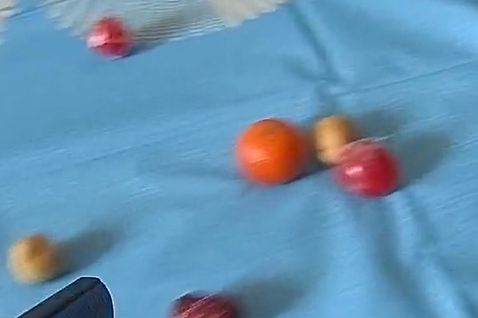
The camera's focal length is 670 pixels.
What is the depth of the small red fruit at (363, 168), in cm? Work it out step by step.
Actual span: about 3.4 cm
Edge pixels: (334, 168), (398, 168)
Span in the image = 398 - 334 = 64 px
Distance from the camera = focal length * actual span / span in the image = 670 * 3.4 / 64 = 35.6 cm
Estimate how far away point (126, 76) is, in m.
0.453
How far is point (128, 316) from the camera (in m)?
0.300
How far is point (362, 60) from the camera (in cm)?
43.8
